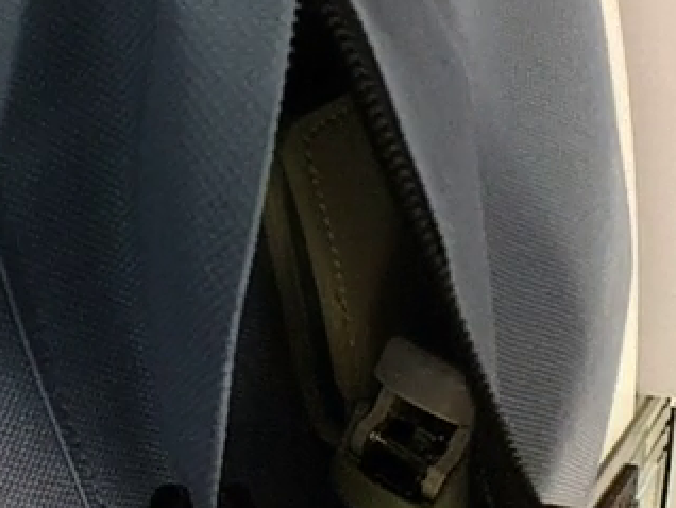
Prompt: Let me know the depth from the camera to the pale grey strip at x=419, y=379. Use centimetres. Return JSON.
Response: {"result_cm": 13.9}

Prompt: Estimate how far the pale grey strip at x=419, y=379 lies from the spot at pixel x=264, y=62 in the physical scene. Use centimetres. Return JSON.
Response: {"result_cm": 7.7}

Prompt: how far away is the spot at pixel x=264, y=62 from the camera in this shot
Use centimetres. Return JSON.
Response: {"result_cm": 8.3}

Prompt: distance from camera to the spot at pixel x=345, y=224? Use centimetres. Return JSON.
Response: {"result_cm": 13.2}

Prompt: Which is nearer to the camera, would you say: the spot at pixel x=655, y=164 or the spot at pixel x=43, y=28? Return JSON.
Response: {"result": "spot at pixel x=43, y=28"}

